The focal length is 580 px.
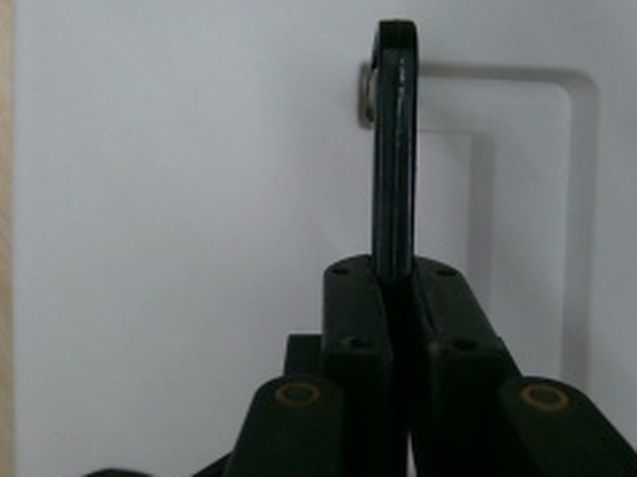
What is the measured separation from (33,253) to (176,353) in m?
0.058

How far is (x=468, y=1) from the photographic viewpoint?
0.183 meters

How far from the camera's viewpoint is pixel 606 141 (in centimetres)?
18.3

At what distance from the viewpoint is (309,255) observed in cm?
18.8

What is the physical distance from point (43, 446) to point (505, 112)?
0.618ft

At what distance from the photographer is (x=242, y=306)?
0.189m

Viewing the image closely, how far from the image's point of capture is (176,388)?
0.625 ft

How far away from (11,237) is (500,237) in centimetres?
16.0

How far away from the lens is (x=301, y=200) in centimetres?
18.7

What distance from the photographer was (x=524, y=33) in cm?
18.2

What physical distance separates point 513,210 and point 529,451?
0.435 feet

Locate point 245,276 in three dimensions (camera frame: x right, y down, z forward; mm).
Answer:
(-24, 13, 189)

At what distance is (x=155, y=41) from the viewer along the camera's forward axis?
0.187m

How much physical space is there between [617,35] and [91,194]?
0.175 meters

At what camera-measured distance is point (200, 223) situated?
188 mm

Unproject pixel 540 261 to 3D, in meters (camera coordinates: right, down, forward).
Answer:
(0.072, 0.007, 0.185)

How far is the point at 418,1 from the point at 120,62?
96 millimetres

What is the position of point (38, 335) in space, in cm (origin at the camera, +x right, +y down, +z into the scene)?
(-9.3, 3.2, 19.2)
